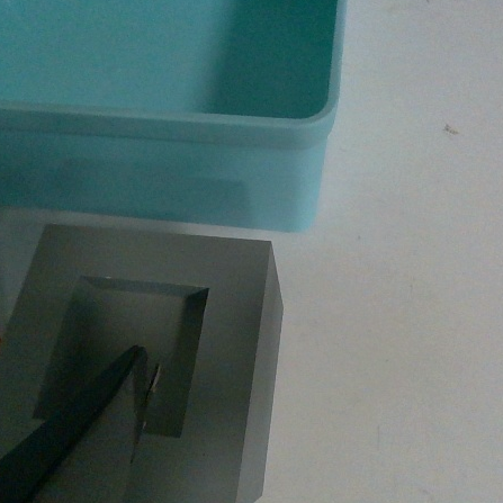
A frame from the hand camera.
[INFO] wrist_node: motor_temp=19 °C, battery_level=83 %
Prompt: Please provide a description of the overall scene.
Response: A teal open-topped container and a gray block with a rectangular recess rest next to each other on a pale, plain surface. A dark, slender part, apparently belonging to the gripper, extends in from the lower left over the recess. The right side of the surface is largely empty apart from a few small marks.

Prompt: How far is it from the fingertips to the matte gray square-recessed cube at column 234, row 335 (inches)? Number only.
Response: 2.2

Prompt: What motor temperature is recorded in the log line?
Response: 19 °C

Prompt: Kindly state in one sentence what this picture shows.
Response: The picture shows a close view from above of a gray recessed block beside a teal container on a pale surface, with a dark gripper part at the lower left.

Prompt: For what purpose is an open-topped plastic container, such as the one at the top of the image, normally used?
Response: It is normally used for holding or storing items.

